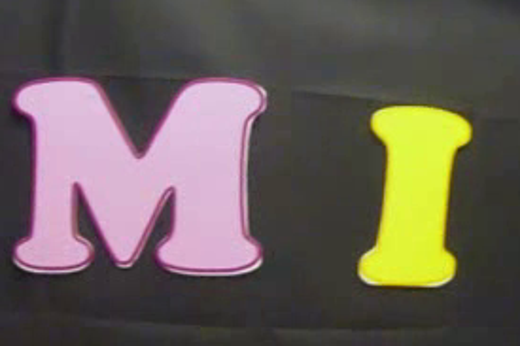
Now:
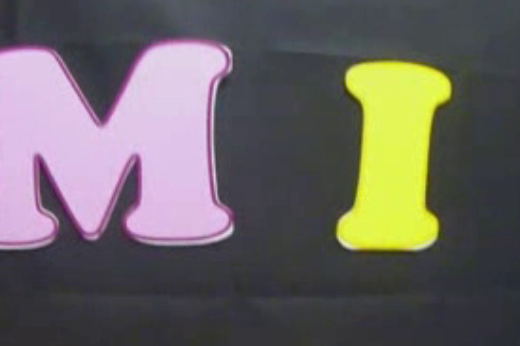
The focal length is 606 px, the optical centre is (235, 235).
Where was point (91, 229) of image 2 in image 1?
[125, 257]
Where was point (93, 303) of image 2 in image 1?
[122, 329]
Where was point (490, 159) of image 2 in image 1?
[505, 200]
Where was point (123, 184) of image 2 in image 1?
[158, 215]
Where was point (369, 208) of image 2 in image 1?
[390, 246]
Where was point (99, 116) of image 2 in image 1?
[137, 148]
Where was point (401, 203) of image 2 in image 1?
[421, 241]
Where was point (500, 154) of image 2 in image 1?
[514, 195]
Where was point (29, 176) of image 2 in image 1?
[67, 203]
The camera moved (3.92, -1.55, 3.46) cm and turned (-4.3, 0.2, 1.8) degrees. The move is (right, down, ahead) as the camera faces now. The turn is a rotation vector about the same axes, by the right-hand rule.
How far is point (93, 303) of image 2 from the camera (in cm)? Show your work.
In image 1: (122, 329)
Lens distortion: too large to triangulate
Depth by eye ≈ 85.6 cm
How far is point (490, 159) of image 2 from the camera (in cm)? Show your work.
In image 1: (505, 200)
Lens distortion: too large to triangulate
Depth by eye ≈ 87.7 cm
